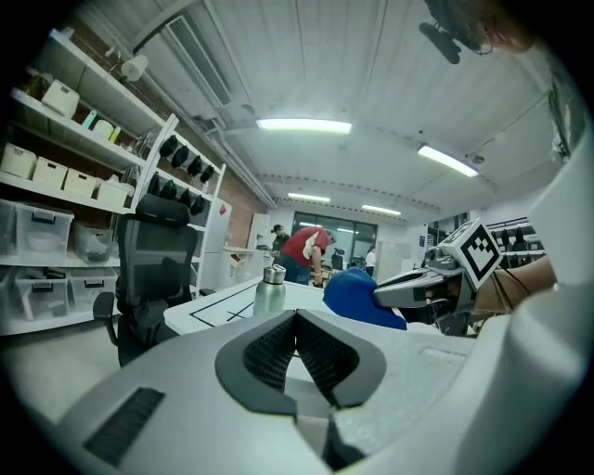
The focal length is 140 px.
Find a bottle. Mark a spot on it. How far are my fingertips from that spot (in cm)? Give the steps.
Where the fingertips would meet: pixel (305, 304), depth ≈ 11.0 cm
Bottle: pixel (270, 290), depth ≈ 31.5 cm
Forward = object depth - fingertip depth = 31.5 - 11.0 = 20.5 cm
Right of the fingertips ≈ -6.8 cm
Down from the fingertips ≈ 6.7 cm
Distance = √(forward² + right² + down²) = √(20.5² + (-6.8)² + 6.7²) = 22.6 cm
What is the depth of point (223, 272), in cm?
258.2
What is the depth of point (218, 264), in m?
2.231
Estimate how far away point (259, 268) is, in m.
4.133
